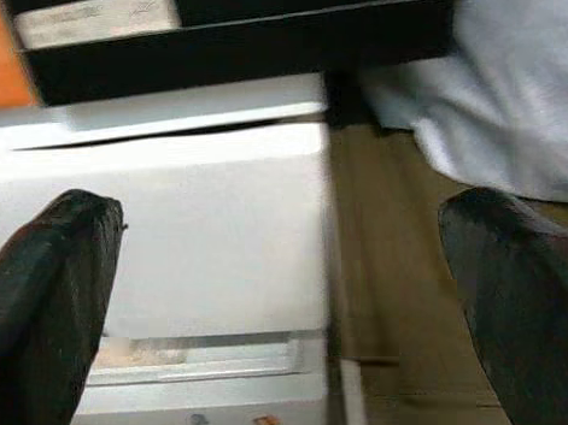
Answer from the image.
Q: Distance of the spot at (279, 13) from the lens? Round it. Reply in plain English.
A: I'd estimate 21 cm.
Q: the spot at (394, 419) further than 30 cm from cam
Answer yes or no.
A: no
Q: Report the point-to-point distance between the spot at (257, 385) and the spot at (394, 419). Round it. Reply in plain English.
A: Roughly 30 cm in a straight line.
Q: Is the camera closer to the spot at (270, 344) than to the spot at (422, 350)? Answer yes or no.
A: no
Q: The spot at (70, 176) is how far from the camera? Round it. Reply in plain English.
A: It's roughly 24 cm from the lens.
